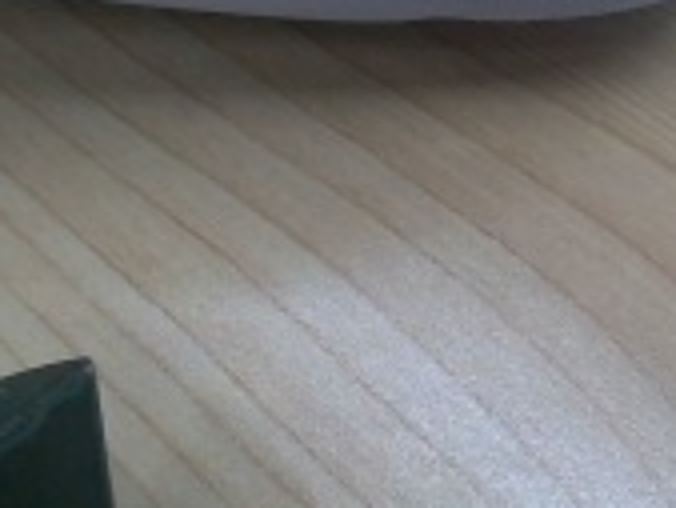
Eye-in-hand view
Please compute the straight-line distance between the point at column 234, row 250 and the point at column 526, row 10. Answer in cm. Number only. 4.9
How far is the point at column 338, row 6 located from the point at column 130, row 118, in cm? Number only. 3.6
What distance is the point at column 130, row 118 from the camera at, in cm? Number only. 13.0
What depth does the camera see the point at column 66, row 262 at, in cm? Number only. 11.8
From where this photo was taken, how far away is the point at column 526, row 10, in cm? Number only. 11.3
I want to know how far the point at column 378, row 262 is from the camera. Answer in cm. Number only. 11.2
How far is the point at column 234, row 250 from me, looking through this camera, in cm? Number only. 11.6
